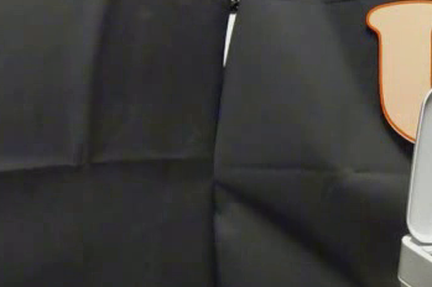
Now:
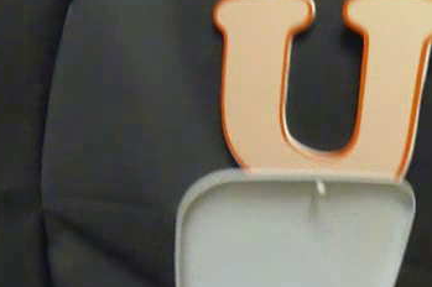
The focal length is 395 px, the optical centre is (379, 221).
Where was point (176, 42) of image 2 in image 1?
[334, 42]
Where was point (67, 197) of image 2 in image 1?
[239, 167]
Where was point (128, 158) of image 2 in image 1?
[301, 131]
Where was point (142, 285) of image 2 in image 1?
[307, 241]
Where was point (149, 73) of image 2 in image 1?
[317, 64]
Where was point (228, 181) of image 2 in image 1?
out of view
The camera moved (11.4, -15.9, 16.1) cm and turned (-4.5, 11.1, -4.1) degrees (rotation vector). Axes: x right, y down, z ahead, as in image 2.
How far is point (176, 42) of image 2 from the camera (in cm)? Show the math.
Match in image 1: (334, 42)
Lens distortion: too large to triangulate
Depth by eye ≈ 44.8 cm
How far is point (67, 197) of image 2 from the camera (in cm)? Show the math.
Match in image 1: (239, 167)
Lens distortion: too large to triangulate
Depth by eye ≈ 51.4 cm
